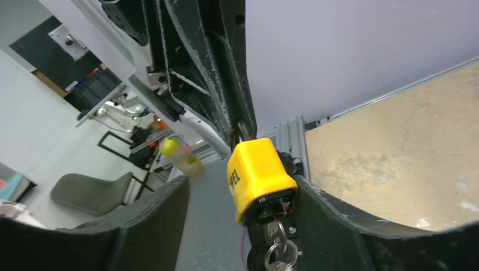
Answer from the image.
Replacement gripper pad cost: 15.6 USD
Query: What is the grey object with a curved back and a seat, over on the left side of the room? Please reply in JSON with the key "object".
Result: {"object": "chair"}
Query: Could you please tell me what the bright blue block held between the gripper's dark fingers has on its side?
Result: The block between the fingers is actually yellow, not blue, and it has dark lettering on its side.
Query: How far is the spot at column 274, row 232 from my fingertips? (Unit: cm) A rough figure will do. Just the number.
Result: 4
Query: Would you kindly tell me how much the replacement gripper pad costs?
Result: The replacement gripper pad costs 15.6 USD.
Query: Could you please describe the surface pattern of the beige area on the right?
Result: Faintly mottled, with pale blotches
